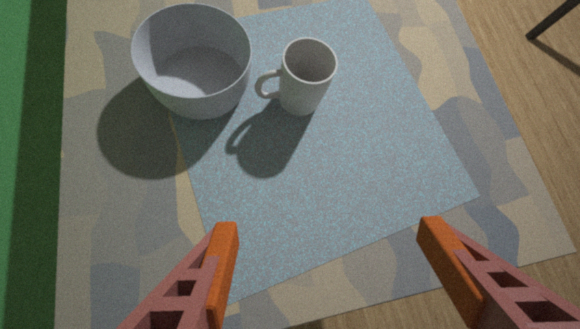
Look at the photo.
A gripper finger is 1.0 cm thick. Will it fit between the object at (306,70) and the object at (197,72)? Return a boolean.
True
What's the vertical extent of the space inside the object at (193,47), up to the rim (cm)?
7.7
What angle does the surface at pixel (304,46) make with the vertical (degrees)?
0
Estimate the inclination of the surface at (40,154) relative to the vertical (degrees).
0
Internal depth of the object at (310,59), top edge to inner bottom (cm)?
9.3
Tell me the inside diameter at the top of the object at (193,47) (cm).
15.7
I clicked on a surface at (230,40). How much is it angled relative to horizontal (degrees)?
81
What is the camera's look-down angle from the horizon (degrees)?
69
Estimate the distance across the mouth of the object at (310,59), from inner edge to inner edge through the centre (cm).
7.2
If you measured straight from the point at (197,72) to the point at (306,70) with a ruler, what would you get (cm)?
18.0
